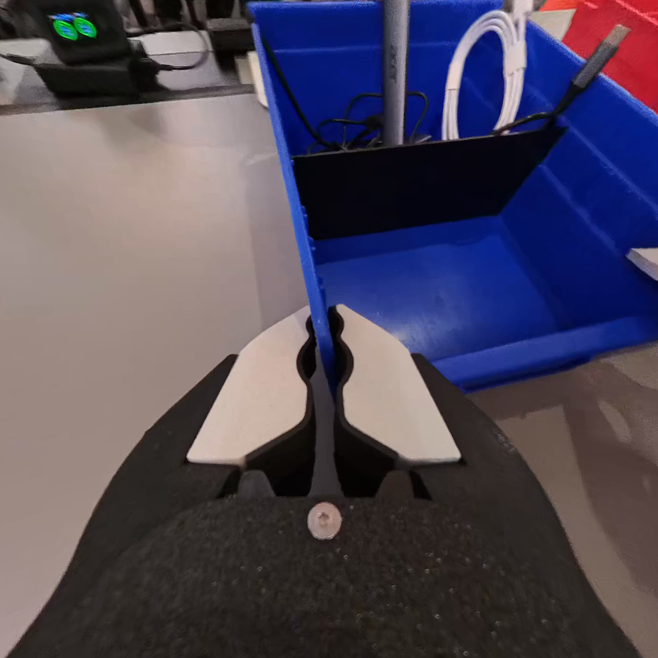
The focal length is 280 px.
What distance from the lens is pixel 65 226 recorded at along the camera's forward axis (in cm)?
24.1

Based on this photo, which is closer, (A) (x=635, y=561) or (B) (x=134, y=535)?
(B) (x=134, y=535)

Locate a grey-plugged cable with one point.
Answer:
(598, 60)

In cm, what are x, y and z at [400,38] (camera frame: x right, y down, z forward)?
(5.7, -23.4, 22.2)

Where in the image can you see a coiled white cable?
(480, 71)

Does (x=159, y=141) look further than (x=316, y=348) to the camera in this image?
Yes

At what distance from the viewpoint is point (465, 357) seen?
0.14 meters

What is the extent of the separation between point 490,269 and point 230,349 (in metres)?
0.22

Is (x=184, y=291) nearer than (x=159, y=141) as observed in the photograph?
Yes

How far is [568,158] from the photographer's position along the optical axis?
0.645 feet

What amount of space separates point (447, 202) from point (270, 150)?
196 mm

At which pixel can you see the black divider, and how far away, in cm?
[409,185], 20.6 cm

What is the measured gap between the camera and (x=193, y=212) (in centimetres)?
25.5

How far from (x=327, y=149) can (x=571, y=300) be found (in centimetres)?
25.6

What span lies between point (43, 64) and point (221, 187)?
0.25 metres

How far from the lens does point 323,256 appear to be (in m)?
0.23

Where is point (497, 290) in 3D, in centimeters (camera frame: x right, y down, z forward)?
(13.9, -3.2, 22.7)

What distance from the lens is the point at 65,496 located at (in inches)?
6.20

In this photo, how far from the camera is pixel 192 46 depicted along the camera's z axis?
38.6cm

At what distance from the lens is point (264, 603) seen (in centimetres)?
4.0
